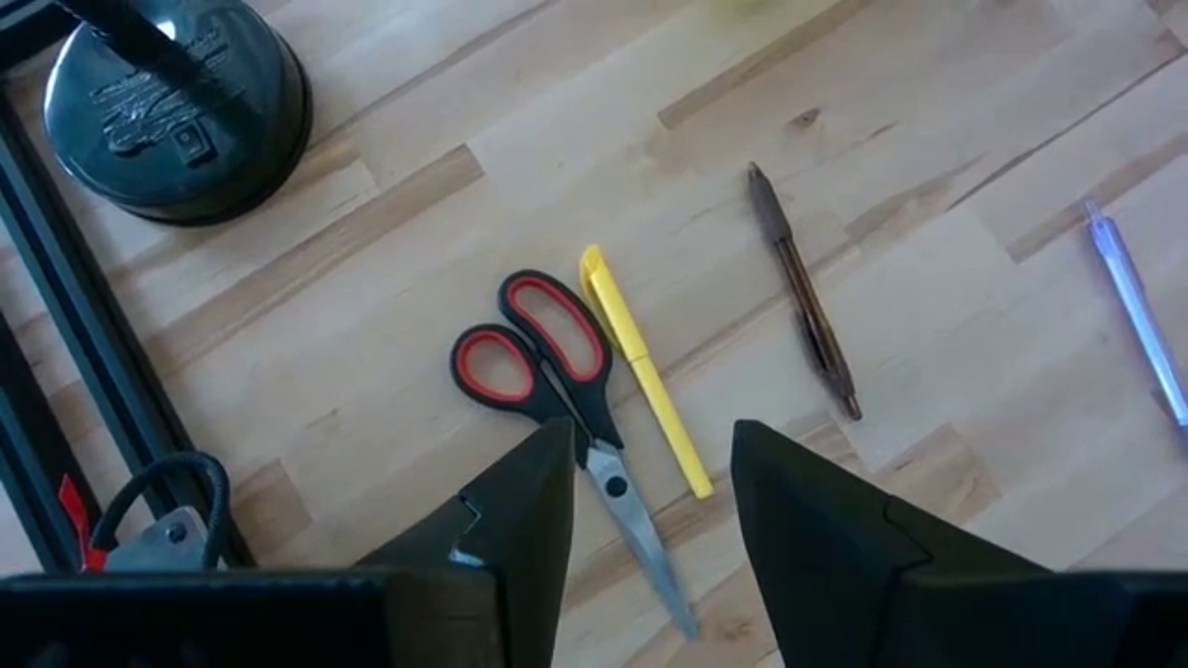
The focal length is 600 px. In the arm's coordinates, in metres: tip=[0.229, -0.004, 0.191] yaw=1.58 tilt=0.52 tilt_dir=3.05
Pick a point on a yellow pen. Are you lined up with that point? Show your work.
Yellow pen: pixel (661, 399)
Spot straight below the gripper: (600, 443)
Error right in the picture ≈ 0.030 m
Error up in the picture ≈ 0.021 m
Picture right, in the arm's axes = (cos(yaw), sin(yaw)) = (cos(1.58), sin(1.58)) = (-0.009, 1.000)
Picture up, in the arm's axes = (-sin(yaw), cos(yaw)) = (-1.000, -0.009)
Move = error right × picture right + error up × picture up = 0.030 × (-0.009, 1.000) + 0.021 × (-1.000, -0.009) = (-0.021, 0.030) m
Target = tip + move = (0.229, -0.004) + (-0.021, 0.030) = (0.208, 0.026) m
Distance to move = √((-0.021)² + 0.030²) = 0.037 m
Lined up (within 0.02 m)? 0.037 ≥ 0.02, so no
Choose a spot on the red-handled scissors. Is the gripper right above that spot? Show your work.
Red-handled scissors: pixel (587, 398)
Spot straight below the gripper: (600, 443)
Error right in the picture ≈ -0.007 m
Error up in the picture ≈ 0.022 m
Picture right, in the arm's axes = (cos(yaw), sin(yaw)) = (cos(1.58), sin(1.58)) = (-0.009, 1.000)
Picture up, in the arm's axes = (-sin(yaw), cos(yaw)) = (-1.000, -0.009)
Move = error right × picture right + error up × picture up = -0.007 × (-0.009, 1.000) + 0.022 × (-1.000, -0.009) = (-0.022, -0.007) m
Target = tip + move = (0.229, -0.004) + (-0.022, -0.007) = (0.207, -0.011) m
Distance to move = √((-0.022)² + (-0.007)²) = 0.023 m
Lined up (within 0.02 m)? 0.023 ≥ 0.02, so no
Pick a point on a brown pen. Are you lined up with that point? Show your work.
Brown pen: pixel (806, 294)
Spot straight below the gripper: (600, 443)
Error right in the picture ≈ 0.105 m
Error up in the picture ≈ 0.074 m
Picture right, in the arm's axes = (cos(yaw), sin(yaw)) = (cos(1.58), sin(1.58)) = (-0.009, 1.000)
Picture up, in the arm's axes = (-sin(yaw), cos(yaw)) = (-1.000, -0.009)
Move = error right × picture right + error up × picture up = 0.105 × (-0.009, 1.000) + 0.074 × (-1.000, -0.009) = (-0.075, 0.104) m
Target = tip + move = (0.229, -0.004) + (-0.075, 0.104) = (0.154, 0.100) m
Distance to move = √((-0.075)² + 0.104²) = 0.128 m
Lined up (within 0.02 m)? 0.128 ≥ 0.02, so no
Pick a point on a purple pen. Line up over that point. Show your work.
Purple pen: pixel (1136, 320)
Spot straight below the gripper: (600, 443)
Error right in the picture ≈ 0.272 m
Error up in the picture ≈ 0.060 m
Picture right, in the arm's axes = (cos(yaw), sin(yaw)) = (cos(1.58), sin(1.58)) = (-0.009, 1.000)
Picture up, in the arm's axes = (-sin(yaw), cos(yaw)) = (-1.000, -0.009)
Move = error right × picture right + error up × picture up = 0.272 × (-0.009, 1.000) + 0.060 × (-1.000, -0.009) = (-0.062, 0.271) m
Target = tip + move = (0.229, -0.004) + (-0.062, 0.271) = (0.167, 0.267) m
Distance to move = √((-0.062)² + 0.271²) = 0.278 m
Already lined up (within 0.02 m)? 0.278 ≥ 0.02, so no
